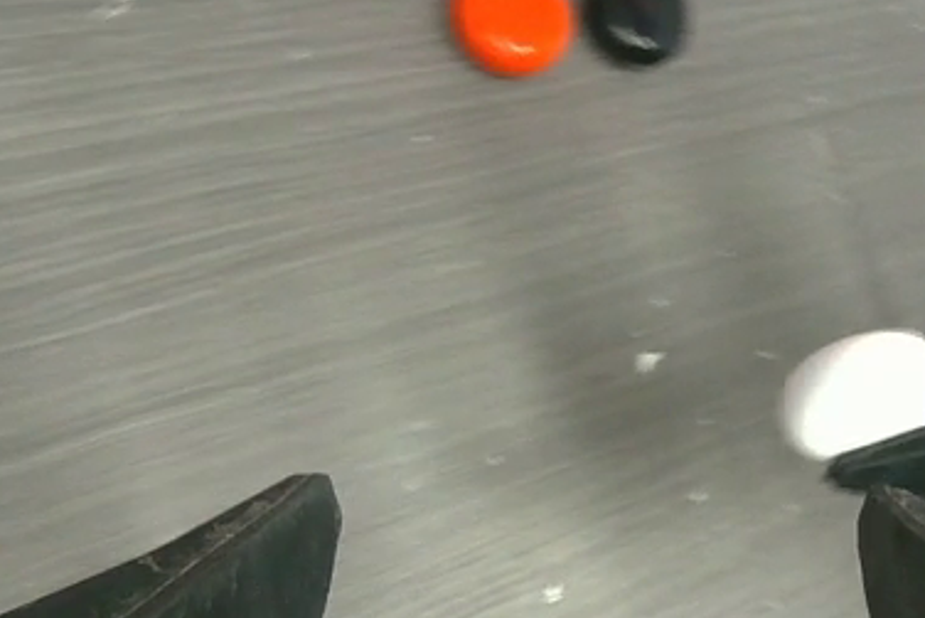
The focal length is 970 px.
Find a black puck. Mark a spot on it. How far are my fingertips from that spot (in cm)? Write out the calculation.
Where the fingertips would meet: pixel (593, 500), depth ≈ 14.9 cm
Black puck: pixel (633, 11), depth ≈ 41.8 cm
Ahead = object depth − fingertip depth = 41.8 − 14.9 = 26.9 cm
Right of the fingertips ≈ 1.3 cm
Down from the fingertips ≈ -18.1 cm
Straight-line distance = √(ahead² + right² + down²) = √(26.9² + 1.3² + (-18.1)²) = 32.4 cm
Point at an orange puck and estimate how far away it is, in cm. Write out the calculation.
Pixel: (512, 11)
Edges: (453, 14), (571, 14)
Size in pixels = 571 − 453 = 118 px
Physical size ≈ 5.0 cm
Distance from the camera = focal length × physical size / size in pixels = 970 × 5.0 / 118 = 41.1 cm
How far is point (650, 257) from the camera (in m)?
0.426
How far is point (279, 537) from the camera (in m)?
0.125
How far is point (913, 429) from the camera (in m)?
0.275
